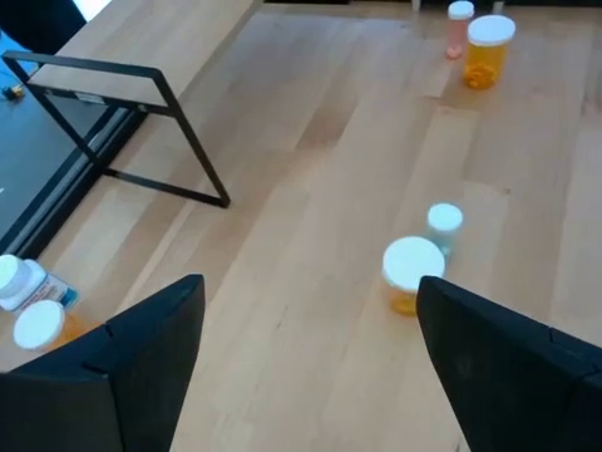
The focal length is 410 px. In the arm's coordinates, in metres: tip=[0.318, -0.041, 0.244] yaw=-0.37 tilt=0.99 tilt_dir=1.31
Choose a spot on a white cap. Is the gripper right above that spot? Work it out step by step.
White cap: pixel (491, 29)
Where the gripper would land: (344, 447)
Error right in the picture ~ 0.196 m
Error up in the picture ~ 0.374 m
Picture right, in the arm's axes = (cos(yaw), sin(yaw)) = (cos(-0.37), sin(-0.37)) = (0.932, -0.362)
Picture up, in the arm's axes = (-sin(yaw), cos(yaw)) = (0.362, 0.932)
Move = error right * picture right + error up * picture up = 0.196 * (0.932, -0.362) + 0.374 * (0.362, 0.932) = (0.318, 0.278) m
New position = tip + move = (0.318, -0.041) + (0.318, 0.278) = (0.636, 0.237) m
Distance to move = sqrt(0.318**2 + 0.278**2) = 0.422 m
Lined up (within 0.02 m)? 0.422 >= 0.02, so no
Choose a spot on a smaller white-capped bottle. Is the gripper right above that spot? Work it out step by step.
Smaller white-capped bottle: pixel (447, 217)
Where the gripper would land: (344, 447)
Error right in the picture ~ 0.100 m
Error up in the picture ~ 0.152 m
Picture right, in the arm's axes = (cos(yaw), sin(yaw)) = (cos(-0.37), sin(-0.37)) = (0.932, -0.362)
Picture up, in the arm's axes = (-sin(yaw), cos(yaw)) = (0.362, 0.932)
Move = error right * picture right + error up * picture up = 0.100 * (0.932, -0.362) + 0.152 * (0.362, 0.932) = (0.148, 0.105) m
New position = tip + move = (0.318, -0.041) + (0.148, 0.105) = (0.466, 0.064) m
Distance to move = sqrt(0.148**2 + 0.105**2) = 0.181 m
Lined up (within 0.02 m)? 0.181 >= 0.02, so no
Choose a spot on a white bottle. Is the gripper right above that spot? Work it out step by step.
White bottle: pixel (16, 283)
Where the gripper would land: (344, 447)
Error right in the picture ~ -0.289 m
Error up in the picture ~ 0.135 m
Picture right, in the arm's axes = (cos(yaw), sin(yaw)) = (cos(-0.37), sin(-0.37)) = (0.932, -0.362)
Picture up, in the arm's axes = (-sin(yaw), cos(yaw)) = (0.362, 0.932)
Move = error right * picture right + error up * picture up = -0.289 * (0.932, -0.362) + 0.135 * (0.362, 0.932) = (-0.220, 0.230) m
New position = tip + move = (0.318, -0.041) + (-0.220, 0.230) = (0.098, 0.189) m
Distance to move = sqrt((-0.220)**2 + 0.230**2) = 0.318 m
Lined up (within 0.02 m)? 0.318 >= 0.02, so no
